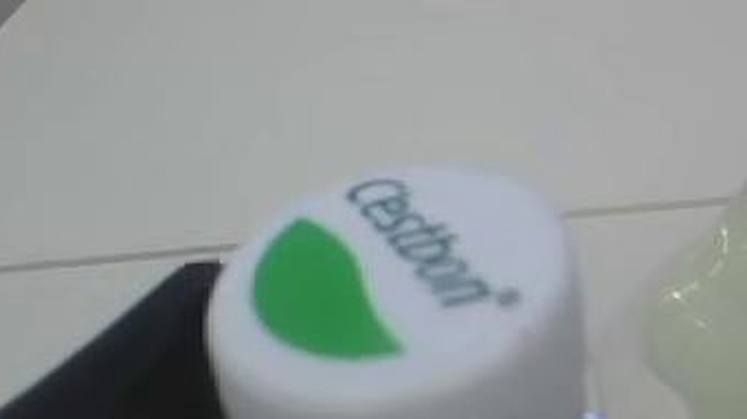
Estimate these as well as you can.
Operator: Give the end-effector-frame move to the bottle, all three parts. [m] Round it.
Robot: The fingertips need to go 0.01 m to the left, 0.02 m up and 0.03 m back.
